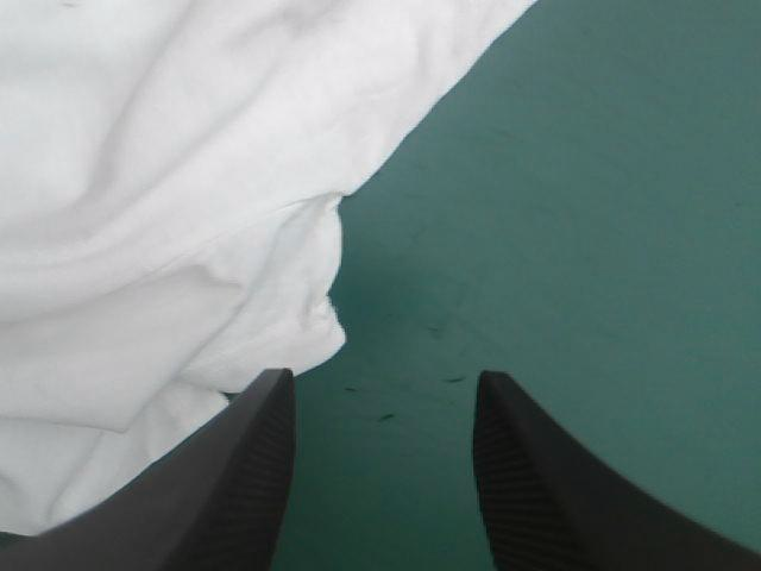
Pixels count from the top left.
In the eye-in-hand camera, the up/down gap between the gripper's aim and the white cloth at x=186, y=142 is 4 centimetres up.
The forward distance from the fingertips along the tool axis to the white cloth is 11 centimetres.
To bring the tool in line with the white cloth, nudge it left.
